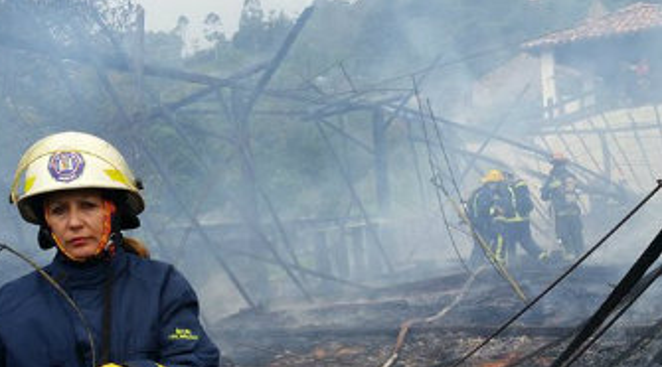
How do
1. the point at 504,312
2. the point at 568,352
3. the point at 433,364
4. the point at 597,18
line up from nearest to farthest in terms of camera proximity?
the point at 568,352
the point at 433,364
the point at 504,312
the point at 597,18

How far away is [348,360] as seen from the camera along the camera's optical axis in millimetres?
9497

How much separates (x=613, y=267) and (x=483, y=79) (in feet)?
88.2

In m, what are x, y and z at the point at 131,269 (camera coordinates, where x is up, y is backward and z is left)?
(-0.26, -2.54, 0.61)

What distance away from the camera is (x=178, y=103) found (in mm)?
12355

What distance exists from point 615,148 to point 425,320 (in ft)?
46.1

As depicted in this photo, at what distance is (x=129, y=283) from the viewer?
8.18 ft

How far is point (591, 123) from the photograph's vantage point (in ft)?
79.5

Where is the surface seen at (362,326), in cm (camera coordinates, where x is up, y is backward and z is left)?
(-192, -1138, -42)

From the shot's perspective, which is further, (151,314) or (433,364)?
(433,364)

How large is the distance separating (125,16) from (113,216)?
11.2 metres

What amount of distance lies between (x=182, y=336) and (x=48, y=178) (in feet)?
2.02

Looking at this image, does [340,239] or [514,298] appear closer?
[514,298]

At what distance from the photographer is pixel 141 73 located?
10.5 m

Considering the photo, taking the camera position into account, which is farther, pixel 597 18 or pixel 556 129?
pixel 597 18

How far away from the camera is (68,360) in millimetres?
2360

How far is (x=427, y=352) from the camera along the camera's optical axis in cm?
947

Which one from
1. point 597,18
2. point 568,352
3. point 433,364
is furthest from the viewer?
point 597,18

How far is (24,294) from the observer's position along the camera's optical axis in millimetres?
2483

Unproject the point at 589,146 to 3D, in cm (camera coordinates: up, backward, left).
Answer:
(96, -2393, -703)

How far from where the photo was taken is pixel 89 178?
8.13 feet

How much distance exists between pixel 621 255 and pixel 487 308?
629cm

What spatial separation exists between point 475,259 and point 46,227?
14.9m
